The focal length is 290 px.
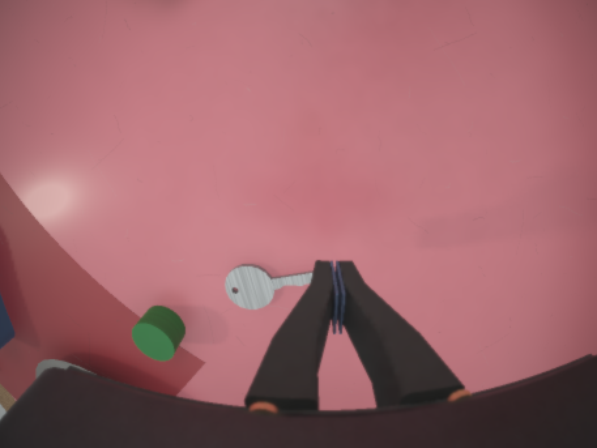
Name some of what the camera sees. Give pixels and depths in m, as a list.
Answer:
- key (259,285): 0.155 m
- cylinder (158,333): 0.149 m

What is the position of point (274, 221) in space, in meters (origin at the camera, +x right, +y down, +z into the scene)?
(-0.012, -0.001, 0.147)

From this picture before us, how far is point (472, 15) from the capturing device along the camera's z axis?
10.8 cm

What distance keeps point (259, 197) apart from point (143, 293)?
0.331 ft

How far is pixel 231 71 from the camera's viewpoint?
4.95 inches

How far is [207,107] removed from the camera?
131 millimetres

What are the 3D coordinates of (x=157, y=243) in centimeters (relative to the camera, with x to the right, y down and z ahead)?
(-8.1, 1.2, 15.4)

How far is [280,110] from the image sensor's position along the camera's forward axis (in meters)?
0.131

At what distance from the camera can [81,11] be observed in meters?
0.112

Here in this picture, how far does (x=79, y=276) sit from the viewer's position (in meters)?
0.166

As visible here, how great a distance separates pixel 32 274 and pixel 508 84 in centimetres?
36.5

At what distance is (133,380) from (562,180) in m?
0.352

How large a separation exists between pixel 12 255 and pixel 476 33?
0.373m

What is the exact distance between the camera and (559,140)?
124 mm

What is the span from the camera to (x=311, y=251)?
151 mm
